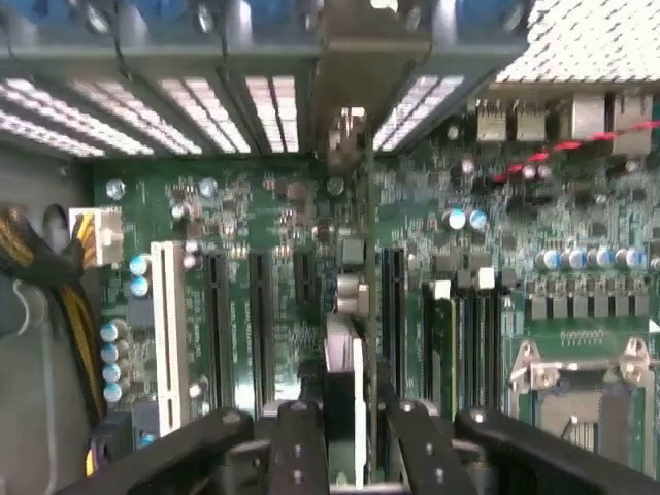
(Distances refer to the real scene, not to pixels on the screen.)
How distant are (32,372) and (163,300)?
5.3 centimetres

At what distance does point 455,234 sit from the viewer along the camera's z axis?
193 millimetres

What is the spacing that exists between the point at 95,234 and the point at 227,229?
0.176 ft

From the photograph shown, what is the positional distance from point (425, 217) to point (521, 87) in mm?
66

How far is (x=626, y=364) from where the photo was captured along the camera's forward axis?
0.644 feet

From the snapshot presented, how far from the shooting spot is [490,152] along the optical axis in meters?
0.192

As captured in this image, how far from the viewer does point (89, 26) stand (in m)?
0.076

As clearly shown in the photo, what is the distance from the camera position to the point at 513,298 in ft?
0.645

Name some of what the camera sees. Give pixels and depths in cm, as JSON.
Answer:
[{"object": "gpu", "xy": [356, 356], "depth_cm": 11.9}, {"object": "motherboard", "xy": [257, 206], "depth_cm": 18.8}, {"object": "CPU socket", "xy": [588, 393], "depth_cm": 19.9}]

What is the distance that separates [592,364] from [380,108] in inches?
6.55

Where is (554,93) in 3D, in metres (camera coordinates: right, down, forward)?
(0.093, -0.066, 0.165)

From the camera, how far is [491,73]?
0.094 m

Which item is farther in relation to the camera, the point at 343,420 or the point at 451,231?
the point at 451,231

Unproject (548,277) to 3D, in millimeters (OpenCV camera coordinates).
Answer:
(107, 12, 196)

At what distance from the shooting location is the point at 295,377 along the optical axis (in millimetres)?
191

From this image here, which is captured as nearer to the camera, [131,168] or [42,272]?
[42,272]

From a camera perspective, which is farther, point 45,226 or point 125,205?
point 125,205

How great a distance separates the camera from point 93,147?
6.21 inches
